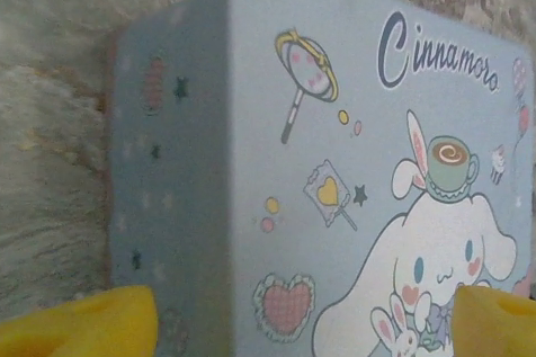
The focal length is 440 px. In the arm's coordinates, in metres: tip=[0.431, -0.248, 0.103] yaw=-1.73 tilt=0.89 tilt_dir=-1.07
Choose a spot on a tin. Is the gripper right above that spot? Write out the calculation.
Tin: pixel (325, 157)
Going straight down, the gripper lands at: (279, 303)
Gap right in the picture ≈ 0.013 m
Gap up in the picture ≈ 0.032 m
Picture right, in the arm's axes = (cos(yaw), sin(yaw)) = (cos(-1.73), sin(-1.73)) = (-0.159, -0.987)
Picture up, in the arm's axes = (-sin(yaw), cos(yaw)) = (0.987, -0.159)
Move = gap right * picture right + gap up * picture up = 0.013 * (-0.159, -0.987) + 0.032 * (0.987, -0.159) = (0.030, -0.018) m
New position = tip + move = (0.431, -0.248) + (0.030, -0.018) = (0.461, -0.266) m
Length of the move = sqrt(0.030^2 + (-0.018)^2) = 0.035 m
Lined up (within 0.02 m)? 0.035 >= 0.02, so no
